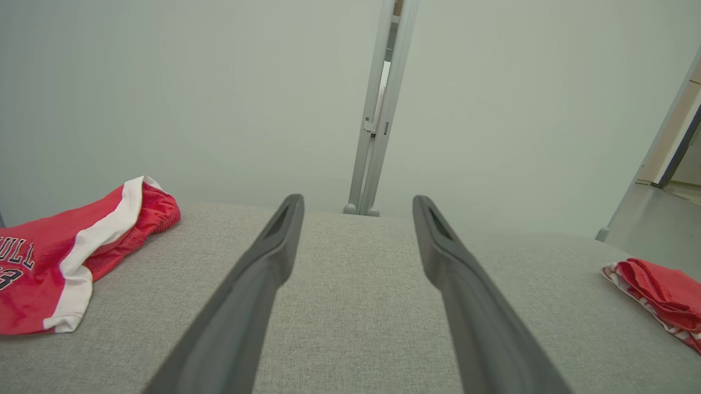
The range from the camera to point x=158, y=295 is twenty-seven centimetres.
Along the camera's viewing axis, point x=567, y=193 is ninety-one centimetres out.
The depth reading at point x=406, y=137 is seventy-seven centimetres.
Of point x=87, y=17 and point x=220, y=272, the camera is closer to point x=220, y=272.
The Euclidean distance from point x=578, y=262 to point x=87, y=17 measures one hundred twelve centimetres.
